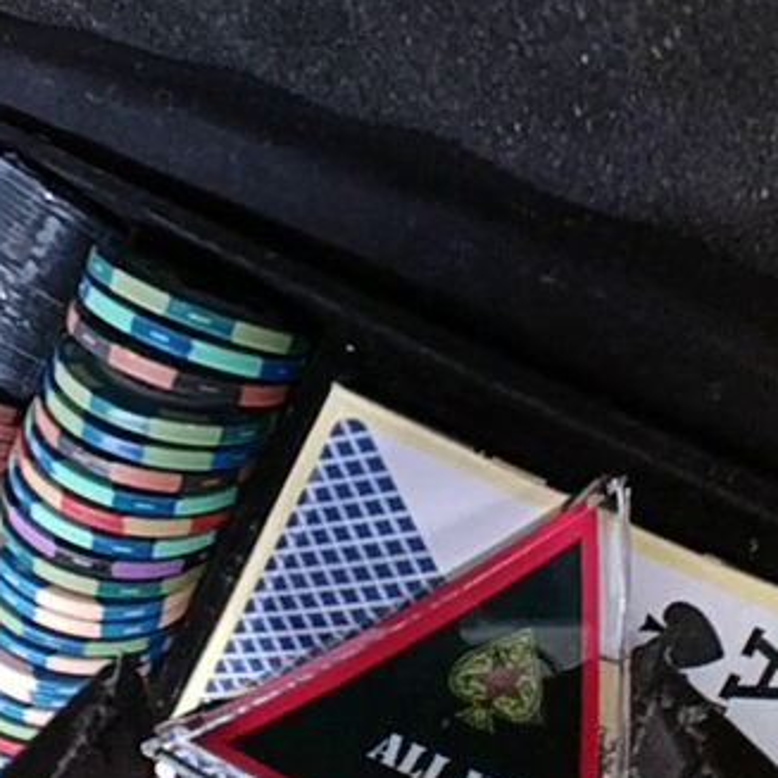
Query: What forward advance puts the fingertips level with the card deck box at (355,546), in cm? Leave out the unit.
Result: 2.3
